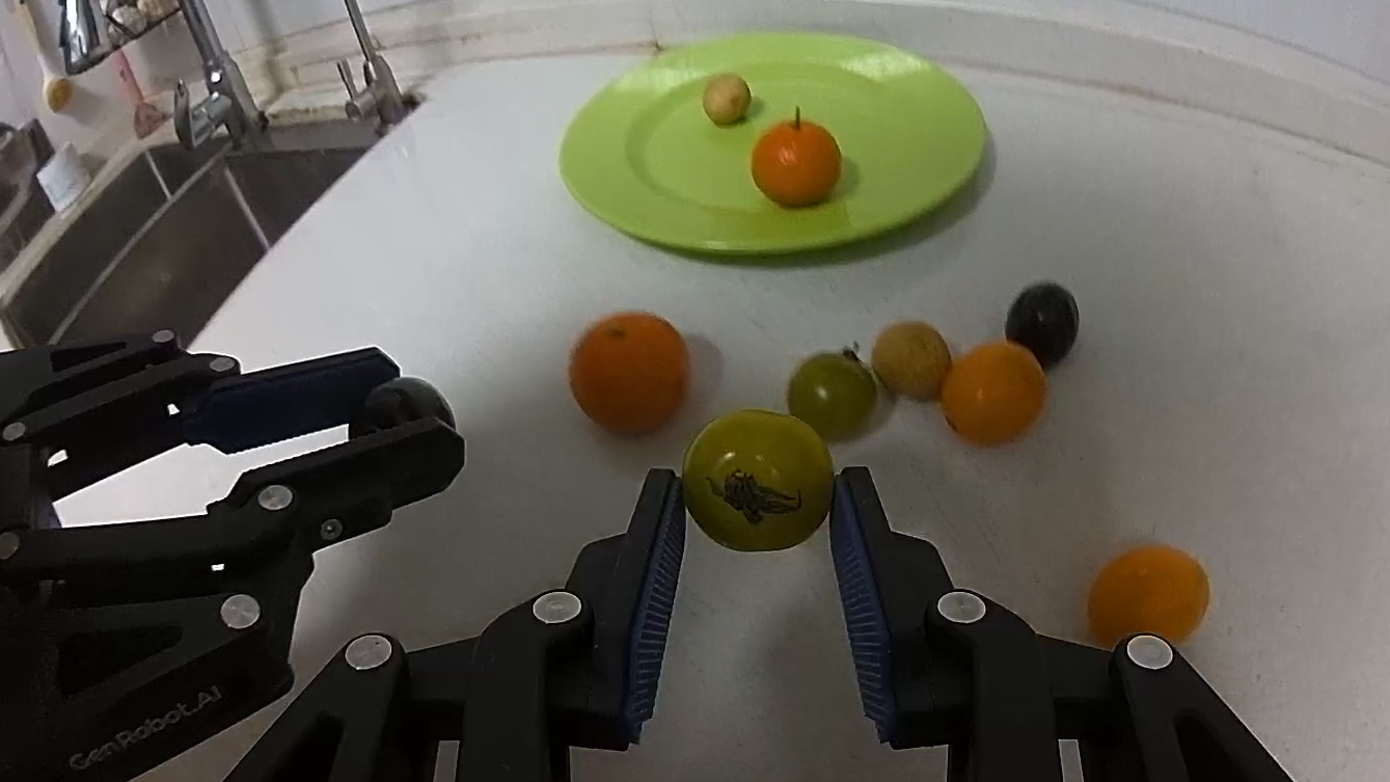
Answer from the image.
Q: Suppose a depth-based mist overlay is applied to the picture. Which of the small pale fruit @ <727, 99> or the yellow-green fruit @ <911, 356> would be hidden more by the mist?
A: the small pale fruit
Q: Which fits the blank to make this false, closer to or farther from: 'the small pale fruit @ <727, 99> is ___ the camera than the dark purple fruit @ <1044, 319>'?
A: closer to
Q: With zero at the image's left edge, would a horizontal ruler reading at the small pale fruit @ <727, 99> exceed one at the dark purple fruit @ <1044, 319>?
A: no
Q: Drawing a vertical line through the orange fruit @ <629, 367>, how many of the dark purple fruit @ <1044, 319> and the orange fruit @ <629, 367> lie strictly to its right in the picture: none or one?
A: one
